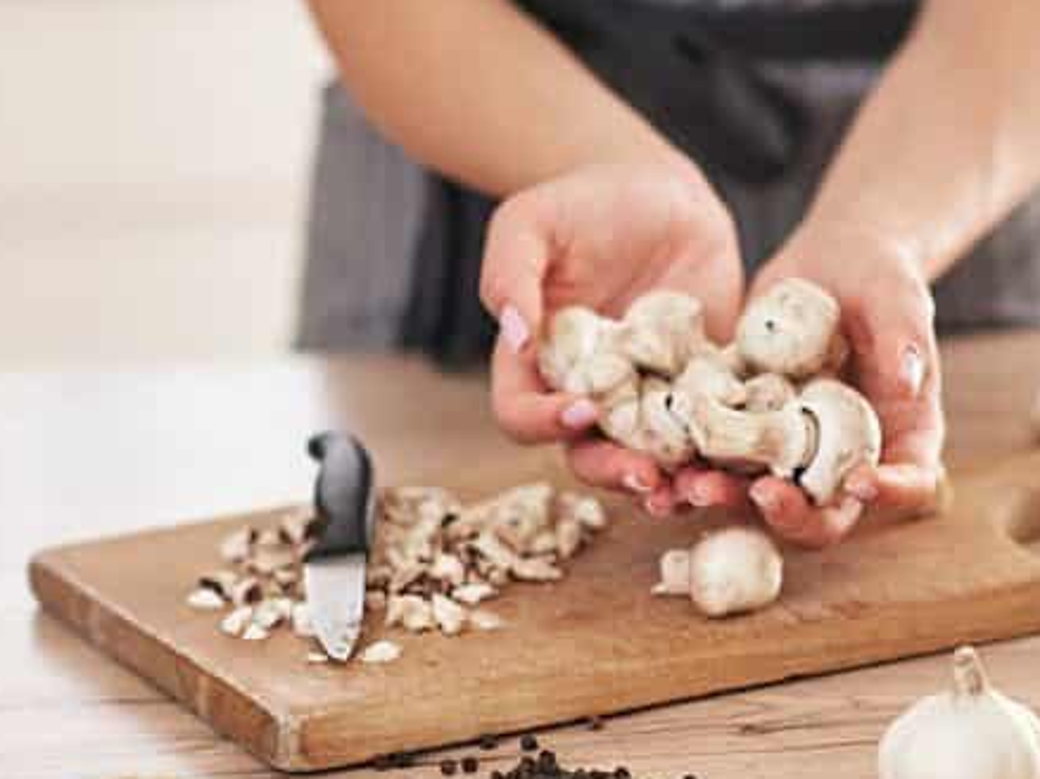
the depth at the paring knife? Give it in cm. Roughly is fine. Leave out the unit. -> 169
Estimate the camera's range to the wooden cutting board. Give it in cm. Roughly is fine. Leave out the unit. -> 167
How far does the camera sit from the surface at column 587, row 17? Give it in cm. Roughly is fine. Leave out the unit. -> 213
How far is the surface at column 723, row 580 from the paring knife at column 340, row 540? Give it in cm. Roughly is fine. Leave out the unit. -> 14
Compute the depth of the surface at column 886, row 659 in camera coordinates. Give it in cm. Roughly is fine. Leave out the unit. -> 167
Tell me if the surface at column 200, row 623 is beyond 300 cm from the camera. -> no
